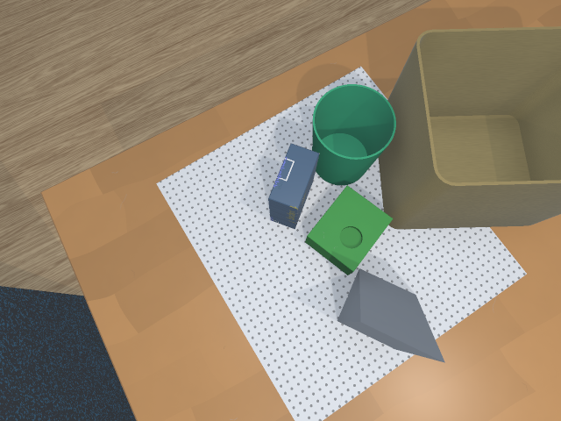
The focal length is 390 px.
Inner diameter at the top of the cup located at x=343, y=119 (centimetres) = 8
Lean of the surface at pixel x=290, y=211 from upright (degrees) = 0
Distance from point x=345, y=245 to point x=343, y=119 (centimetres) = 15
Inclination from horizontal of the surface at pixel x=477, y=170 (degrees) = 0
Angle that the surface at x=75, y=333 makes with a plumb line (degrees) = 0
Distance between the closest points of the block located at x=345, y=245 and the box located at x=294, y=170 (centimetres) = 2
